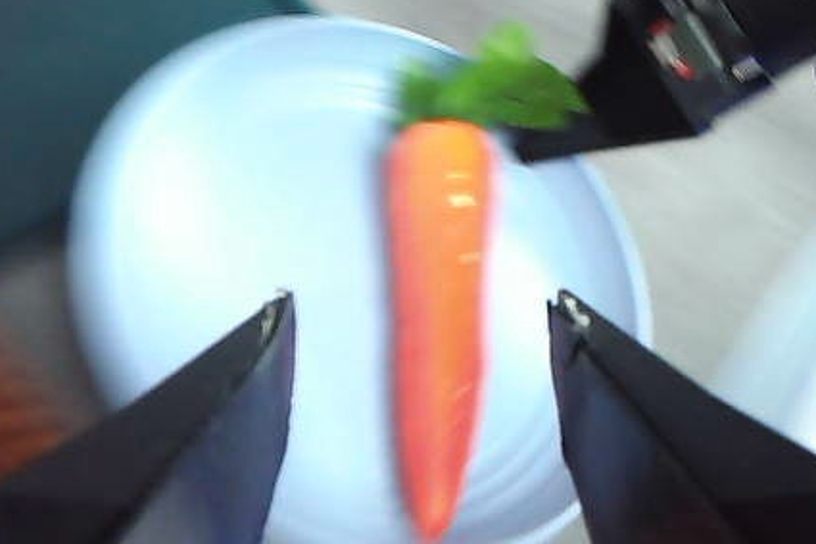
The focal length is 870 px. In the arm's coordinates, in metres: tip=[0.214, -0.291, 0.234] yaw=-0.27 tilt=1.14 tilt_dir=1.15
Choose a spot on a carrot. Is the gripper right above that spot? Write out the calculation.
Carrot: pixel (442, 318)
Going straight down, the gripper lands: below the image
Error right in the image: about 0.049 m
Error up in the image: about 0.090 m
Image right, in the arm's axes = (cos(yaw), sin(yaw)) = (cos(-0.27), sin(-0.27)) = (0.964, -0.267)
Image up, in the arm's axes = (-sin(yaw), cos(yaw)) = (0.267, 0.964)
Move = error right * image right + error up * image up = 0.049 * (0.964, -0.267) + 0.090 * (0.267, 0.964) = (0.071, 0.074) m
New position = tip + move = (0.214, -0.291) + (0.071, 0.074) = (0.285, -0.217) m
Distance to move = sqrt(0.071^2 + 0.074^2) = 0.103 m
Lined up (within 0.02 m)? 0.103 >= 0.02, so no
